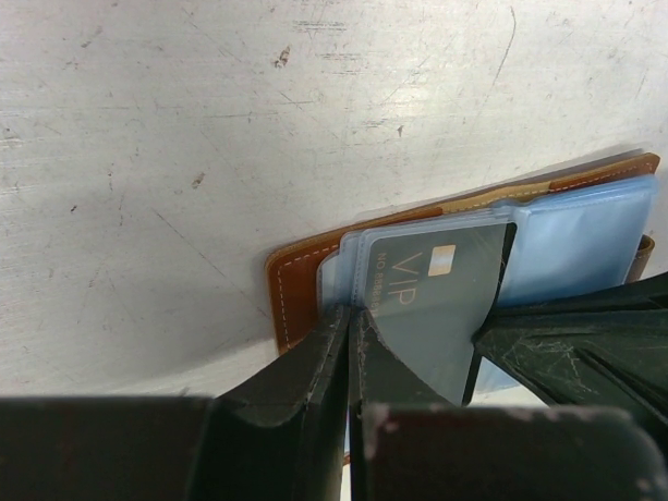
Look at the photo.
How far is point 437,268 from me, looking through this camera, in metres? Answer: It's 0.153 metres away.
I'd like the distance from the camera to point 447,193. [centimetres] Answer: 14.8 centimetres from the camera.
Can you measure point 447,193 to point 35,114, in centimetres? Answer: Approximately 10.8 centimetres.
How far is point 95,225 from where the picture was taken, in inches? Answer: It's roughly 4.3 inches from the lens.
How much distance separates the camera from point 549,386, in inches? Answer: Roughly 6.5 inches from the viewpoint.
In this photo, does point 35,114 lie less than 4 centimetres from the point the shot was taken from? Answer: nope
